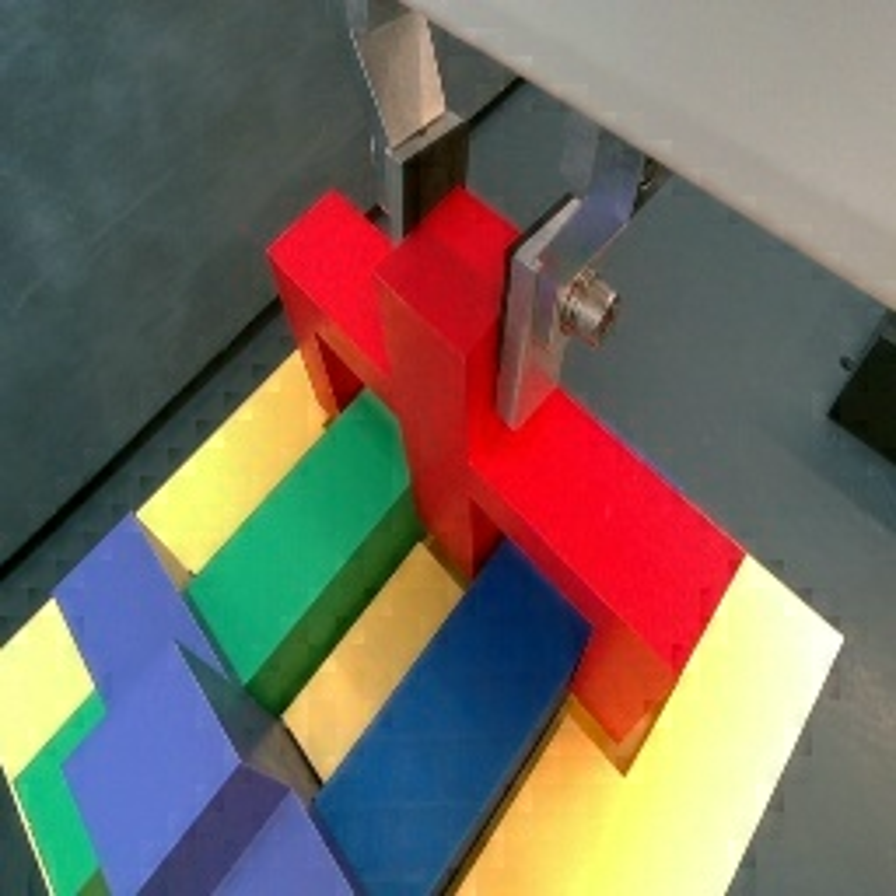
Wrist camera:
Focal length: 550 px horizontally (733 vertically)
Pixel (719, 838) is 5.4 centimetres above the table.
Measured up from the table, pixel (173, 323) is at 2.8 centimetres.
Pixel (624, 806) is 5.4 centimetres above the table.
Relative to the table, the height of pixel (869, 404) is 1.8 centimetres.
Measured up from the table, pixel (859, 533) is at 0.0 centimetres.
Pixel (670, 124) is 21.2 centimetres above the table.
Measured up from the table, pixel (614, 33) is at 21.6 centimetres.
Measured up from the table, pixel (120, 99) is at 9.3 centimetres.
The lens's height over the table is 25.0 centimetres.
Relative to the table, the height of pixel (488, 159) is 0.0 centimetres.
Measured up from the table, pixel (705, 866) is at 5.4 centimetres.
